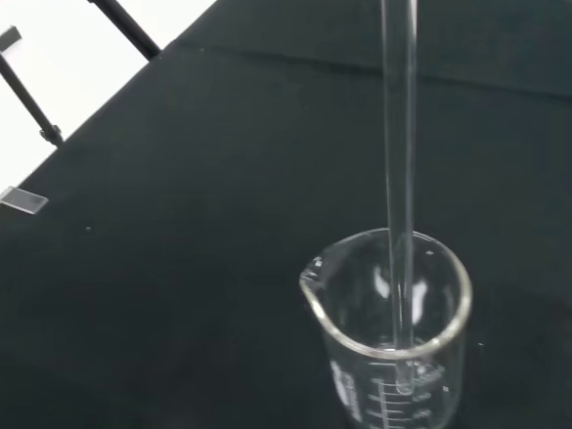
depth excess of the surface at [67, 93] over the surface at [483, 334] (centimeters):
158
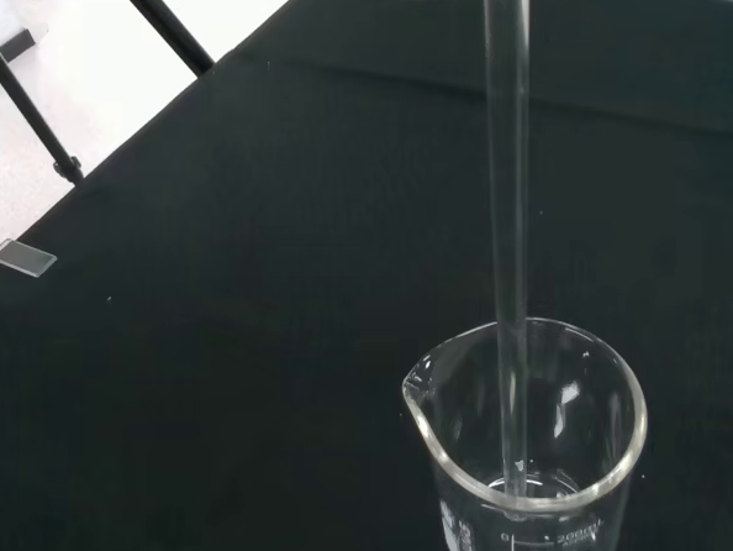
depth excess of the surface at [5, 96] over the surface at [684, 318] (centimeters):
171
